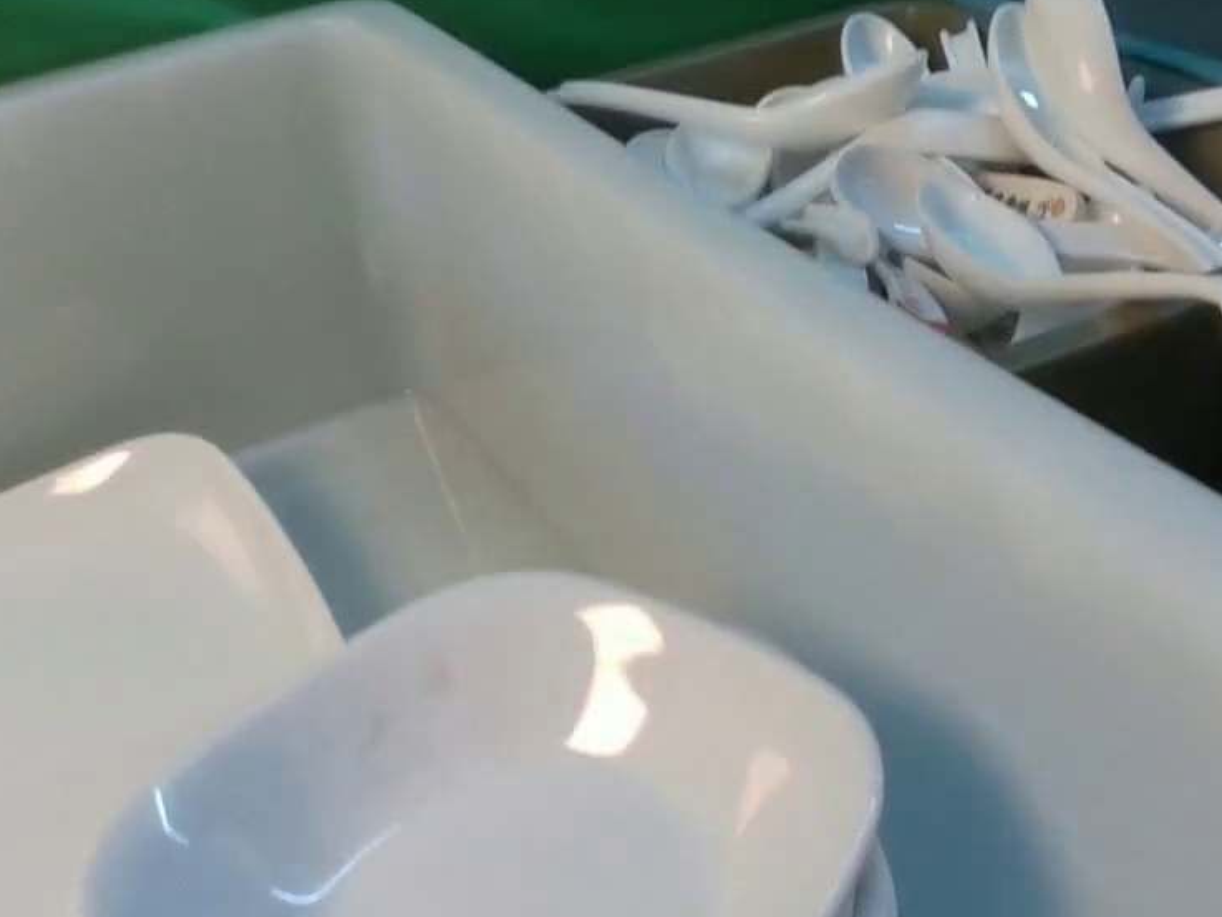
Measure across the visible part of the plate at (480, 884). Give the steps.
Actual size ≈ 12.9 cm
Opposite edges: (106, 838), (871, 838)
Size in the image = 871 - 106 = 765 px
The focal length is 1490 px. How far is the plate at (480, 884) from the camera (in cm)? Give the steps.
Depth = focal length · actual size / size in the image = 1490 · 12.9 / 765 = 25.1 cm
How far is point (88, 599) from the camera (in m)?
0.492
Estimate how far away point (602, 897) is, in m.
0.270
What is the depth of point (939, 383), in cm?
27.6
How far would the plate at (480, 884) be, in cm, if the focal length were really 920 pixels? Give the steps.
Depth = focal length · actual size / size in the image = 920 · 12.9 / 765 = 15.5 cm
